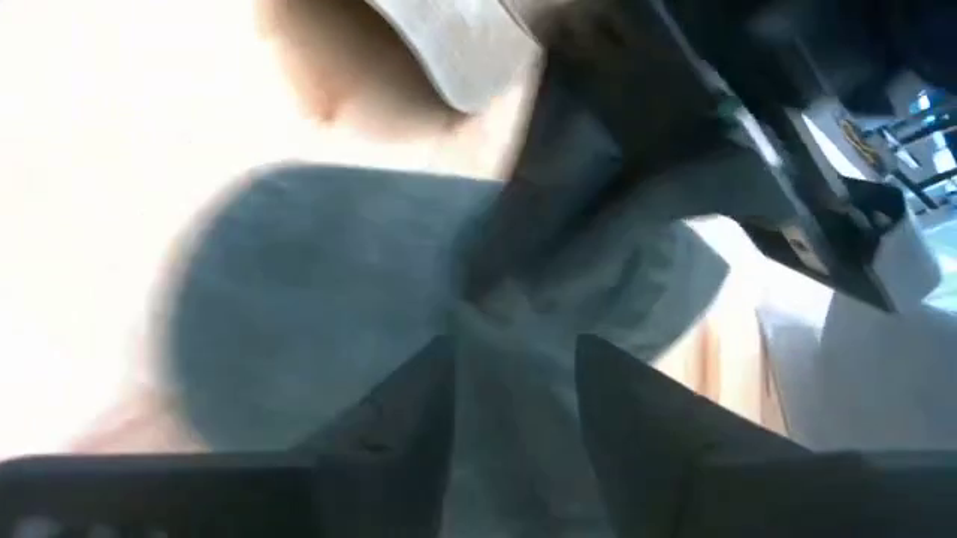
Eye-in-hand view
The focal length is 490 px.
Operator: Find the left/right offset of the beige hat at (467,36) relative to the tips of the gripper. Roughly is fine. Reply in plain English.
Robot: Lining my fingers up with the beige hat at (467,36) takes a sideways move of 16 mm left.
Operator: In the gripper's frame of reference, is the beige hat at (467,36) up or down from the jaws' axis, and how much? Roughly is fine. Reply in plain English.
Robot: In the gripper frame, the vertical correction needed to align with the beige hat at (467,36) is 82 mm up.
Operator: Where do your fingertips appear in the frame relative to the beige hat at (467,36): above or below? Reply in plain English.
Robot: In the frame, the fingertips are below the beige hat at (467,36).
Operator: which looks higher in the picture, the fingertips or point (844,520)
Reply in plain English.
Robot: The fingertips are higher in the picture.
